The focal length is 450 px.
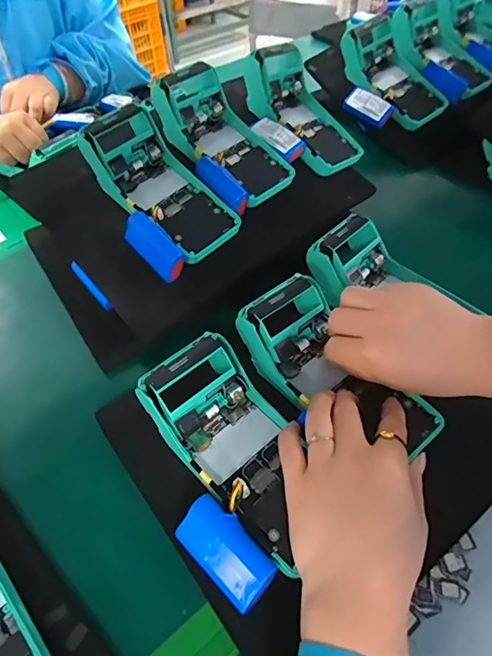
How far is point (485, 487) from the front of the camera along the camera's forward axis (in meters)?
0.326

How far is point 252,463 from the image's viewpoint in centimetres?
33.0

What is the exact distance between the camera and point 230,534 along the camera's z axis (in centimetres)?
28.8

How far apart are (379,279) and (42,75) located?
0.597 m

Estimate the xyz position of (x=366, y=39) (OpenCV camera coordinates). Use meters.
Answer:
(0.183, -0.437, 0.675)

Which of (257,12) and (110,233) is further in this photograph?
(257,12)

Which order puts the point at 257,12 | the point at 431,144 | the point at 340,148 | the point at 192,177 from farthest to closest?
the point at 257,12 > the point at 431,144 > the point at 340,148 > the point at 192,177

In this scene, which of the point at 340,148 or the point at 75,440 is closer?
the point at 75,440

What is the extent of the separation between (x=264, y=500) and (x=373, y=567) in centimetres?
9.2

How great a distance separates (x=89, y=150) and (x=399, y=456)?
391 millimetres

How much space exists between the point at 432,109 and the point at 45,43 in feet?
2.019

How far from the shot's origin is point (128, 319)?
1.359ft

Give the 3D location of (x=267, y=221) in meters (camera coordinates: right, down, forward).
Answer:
(0.024, -0.120, 0.501)

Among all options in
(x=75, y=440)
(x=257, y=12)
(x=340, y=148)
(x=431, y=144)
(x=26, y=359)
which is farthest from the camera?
(x=257, y=12)

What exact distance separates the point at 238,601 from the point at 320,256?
28.2 centimetres

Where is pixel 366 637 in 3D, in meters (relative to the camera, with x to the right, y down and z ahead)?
(0.060, 0.153, 0.221)

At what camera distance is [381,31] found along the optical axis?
25.72 inches

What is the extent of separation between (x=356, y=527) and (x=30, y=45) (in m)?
0.828

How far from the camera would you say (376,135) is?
2.204 feet

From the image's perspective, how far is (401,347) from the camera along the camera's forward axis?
30.4cm

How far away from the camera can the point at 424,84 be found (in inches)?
26.24

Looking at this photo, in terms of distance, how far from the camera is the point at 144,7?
181.5 centimetres

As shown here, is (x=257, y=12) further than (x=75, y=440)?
Yes
